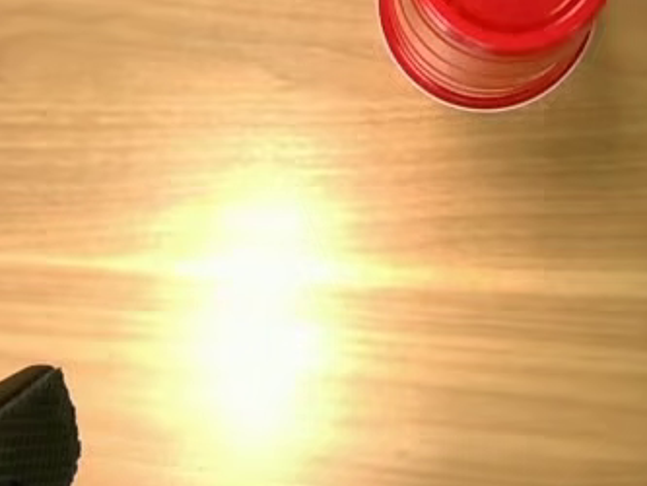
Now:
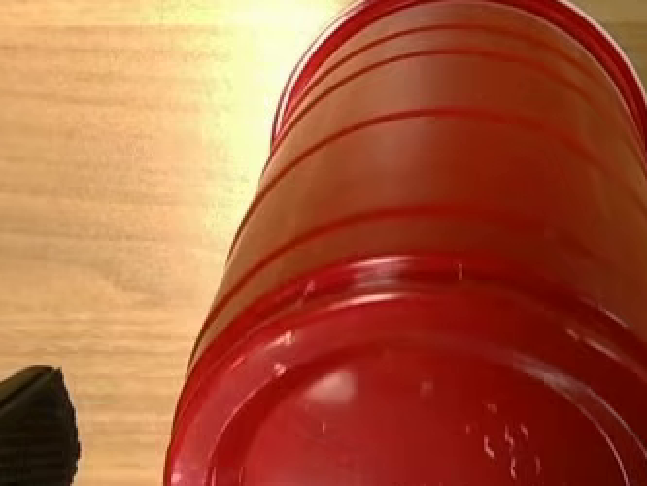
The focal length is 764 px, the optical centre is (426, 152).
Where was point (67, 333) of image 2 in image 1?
[229, 103]
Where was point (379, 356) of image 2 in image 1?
out of view
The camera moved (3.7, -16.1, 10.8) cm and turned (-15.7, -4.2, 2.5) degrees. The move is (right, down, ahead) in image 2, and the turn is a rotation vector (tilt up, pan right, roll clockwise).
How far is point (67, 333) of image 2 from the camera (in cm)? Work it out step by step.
Match in image 1: (229, 103)
Lens distortion: small
Corrected for the turn = (229, 103) rotated by (15.7, 4.2, -2.5) degrees = (272, -106)
Parallax in y = -106 - 333 = -439 px
Pixels from centre = -106 - 152 = -258 px
Depth = (focal length · move down - pixels from centre · move ahead) / parallax = (764 · (-16.1) - (-258) · 10.8) / (-439) = (-12300.4 - (-2786.4)) / (-439) = -9514 / (-439) = 21.7 cm
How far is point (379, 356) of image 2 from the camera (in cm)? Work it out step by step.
Match in image 1: out of view, so can't triangulate
Estimated depth ≈ 7.6 cm
